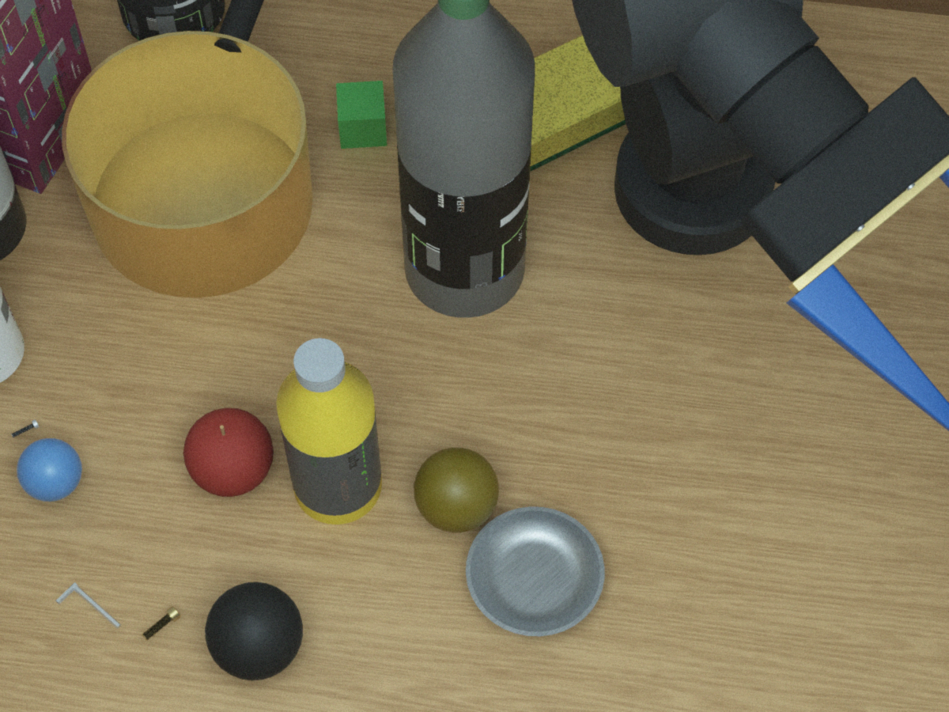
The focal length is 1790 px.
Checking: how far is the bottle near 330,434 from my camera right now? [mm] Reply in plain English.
1098 millimetres, roughly.

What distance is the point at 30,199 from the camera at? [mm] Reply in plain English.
It's about 1335 millimetres away.

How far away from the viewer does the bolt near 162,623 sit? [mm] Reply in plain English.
1167 millimetres, roughly.

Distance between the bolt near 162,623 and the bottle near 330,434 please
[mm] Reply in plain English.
approx 184 millimetres

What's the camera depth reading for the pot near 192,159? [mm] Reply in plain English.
I'd say 1348 millimetres.

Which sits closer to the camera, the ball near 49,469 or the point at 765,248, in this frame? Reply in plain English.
The point at 765,248, by the look of it.

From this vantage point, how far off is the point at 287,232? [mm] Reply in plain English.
The point at 287,232 sits about 1285 millimetres away.

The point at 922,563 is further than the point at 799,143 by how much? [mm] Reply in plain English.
By about 289 millimetres.

